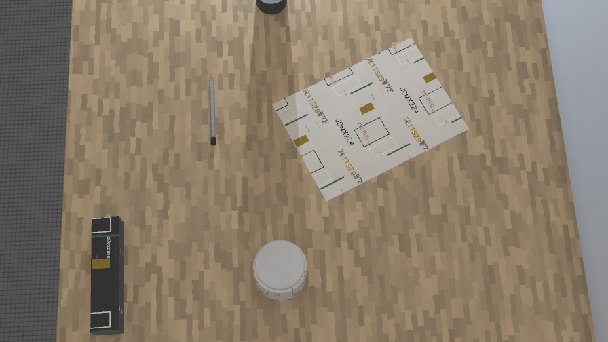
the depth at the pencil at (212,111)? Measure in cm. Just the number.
146
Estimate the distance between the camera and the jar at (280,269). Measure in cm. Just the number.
128
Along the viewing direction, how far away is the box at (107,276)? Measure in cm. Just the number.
133
